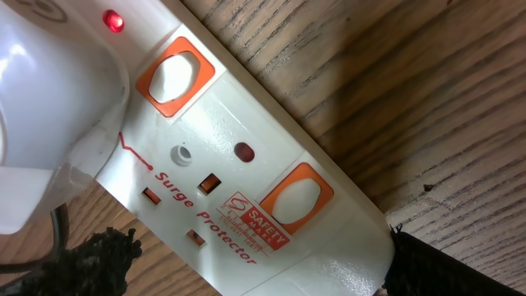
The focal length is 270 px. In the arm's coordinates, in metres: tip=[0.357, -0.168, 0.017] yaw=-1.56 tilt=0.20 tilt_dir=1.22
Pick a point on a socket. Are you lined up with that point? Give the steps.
Socket: at (238, 189)
Going straight down, the gripper lands at: (260, 244)
Error right in the image ≈ -0.008 m
Error up in the image ≈ 0.022 m
Image right, in the arm's axes = (cos(yaw), sin(yaw)) = (cos(-1.56), sin(-1.56)) = (0.011, -1.000)
Image up, in the arm's axes = (-sin(yaw), cos(yaw)) = (1.000, 0.011)
Move = error right * image right + error up * image up = -0.008 * (0.011, -1.000) + 0.022 * (1.000, 0.011) = (0.022, 0.008) m
New position = tip + move = (0.357, -0.168) + (0.022, 0.008) = (0.379, -0.160) m
Distance to move = sqrt(0.022^2 + 0.008^2) = 0.023 m
Lined up (within 0.02 m)? 0.023 >= 0.02, so no
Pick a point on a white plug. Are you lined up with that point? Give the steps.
White plug: at (41, 123)
Going straight down, the gripper lands at: (260, 244)
Error right in the image ≈ -0.043 m
Error up in the image ≈ 0.050 m
Image right, in the arm's axes = (cos(yaw), sin(yaw)) = (cos(-1.56), sin(-1.56)) = (0.011, -1.000)
Image up, in the arm's axes = (-sin(yaw), cos(yaw)) = (1.000, 0.011)
Move = error right * image right + error up * image up = -0.043 * (0.011, -1.000) + 0.050 * (1.000, 0.011) = (0.050, 0.044) m
New position = tip + move = (0.357, -0.168) + (0.050, 0.044) = (0.407, -0.124) m
Distance to move = sqrt(0.050^2 + 0.044^2) = 0.067 m
Lined up (within 0.02 m)? 0.067 >= 0.02, so no
